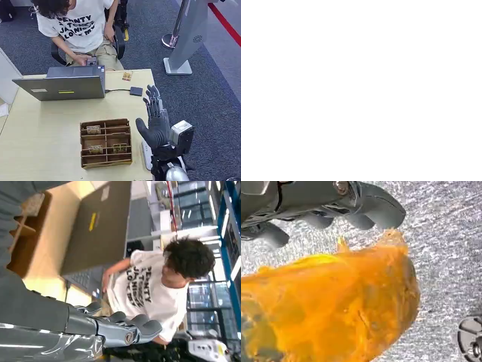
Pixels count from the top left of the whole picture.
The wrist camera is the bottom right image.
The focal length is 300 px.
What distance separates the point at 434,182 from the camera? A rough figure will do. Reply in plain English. 23 inches or so.
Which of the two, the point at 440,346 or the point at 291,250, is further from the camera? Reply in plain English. Farther: the point at 291,250
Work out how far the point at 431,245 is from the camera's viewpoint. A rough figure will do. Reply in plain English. Somewhere near 24 inches.
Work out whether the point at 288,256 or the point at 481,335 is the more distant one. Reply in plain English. The point at 288,256 is deeper.
